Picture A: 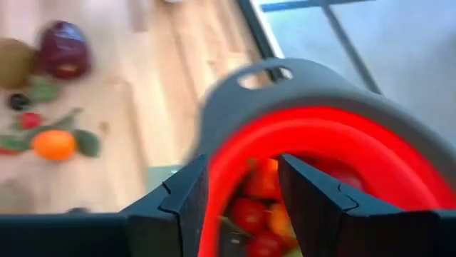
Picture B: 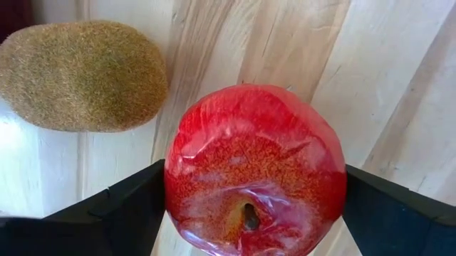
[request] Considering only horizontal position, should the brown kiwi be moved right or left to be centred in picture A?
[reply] right
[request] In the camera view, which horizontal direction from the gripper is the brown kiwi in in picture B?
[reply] left
